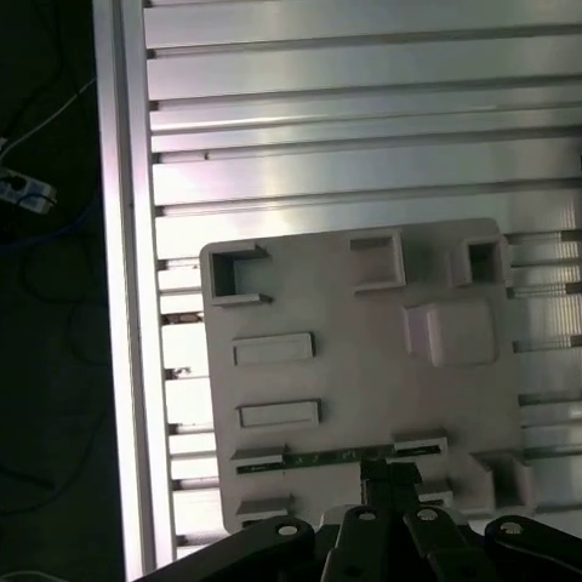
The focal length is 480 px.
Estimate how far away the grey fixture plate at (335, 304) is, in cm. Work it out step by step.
True span ≈ 21.9 cm
Edge pixels: (211, 392), (517, 364)
Span in the image = √((517 − 211)² + (392 − 364)²) = 307 px
Distance from the camera = focal length × true span / span in the image = 480 × 21.9 / 307 = 34.2 cm
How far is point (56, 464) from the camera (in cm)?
113.2
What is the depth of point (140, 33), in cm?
35.6
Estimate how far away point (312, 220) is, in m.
0.35
